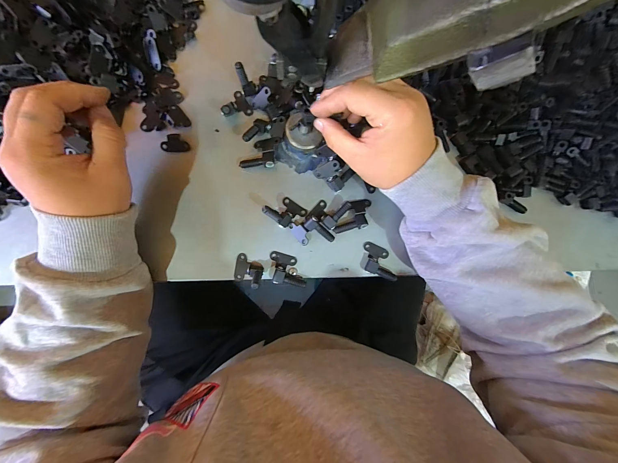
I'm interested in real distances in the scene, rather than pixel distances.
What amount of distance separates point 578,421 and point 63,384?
0.388 meters

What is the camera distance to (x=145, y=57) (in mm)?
274

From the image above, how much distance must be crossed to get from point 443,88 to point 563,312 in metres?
0.240

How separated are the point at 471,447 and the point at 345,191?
0.775 feet

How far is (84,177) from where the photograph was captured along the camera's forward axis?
0.194m

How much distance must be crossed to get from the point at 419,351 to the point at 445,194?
0.974 meters

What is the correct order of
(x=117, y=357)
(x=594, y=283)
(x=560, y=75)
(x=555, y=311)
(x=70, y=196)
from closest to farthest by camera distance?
1. (x=70, y=196)
2. (x=555, y=311)
3. (x=117, y=357)
4. (x=560, y=75)
5. (x=594, y=283)

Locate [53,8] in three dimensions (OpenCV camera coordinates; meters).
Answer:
(-0.237, -0.207, 0.248)

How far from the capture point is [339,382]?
24.0 centimetres

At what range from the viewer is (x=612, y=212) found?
0.317 m

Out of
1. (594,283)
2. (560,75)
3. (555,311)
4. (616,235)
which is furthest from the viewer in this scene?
(594,283)

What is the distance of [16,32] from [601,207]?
62.9 centimetres

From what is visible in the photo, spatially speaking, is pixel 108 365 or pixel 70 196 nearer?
pixel 70 196

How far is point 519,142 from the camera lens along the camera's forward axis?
0.960 feet

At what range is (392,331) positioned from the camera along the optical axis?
0.463 metres

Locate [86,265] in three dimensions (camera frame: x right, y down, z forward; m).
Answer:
(-0.178, 0.027, 0.214)

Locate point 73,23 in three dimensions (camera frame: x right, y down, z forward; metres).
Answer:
(-0.223, -0.197, 0.253)

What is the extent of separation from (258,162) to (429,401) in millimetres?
284

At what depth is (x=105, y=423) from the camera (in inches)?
9.19

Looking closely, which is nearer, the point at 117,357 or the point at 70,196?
the point at 70,196

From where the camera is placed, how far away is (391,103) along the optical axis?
18.9cm

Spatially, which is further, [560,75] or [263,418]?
[560,75]

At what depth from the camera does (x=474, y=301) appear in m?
0.247
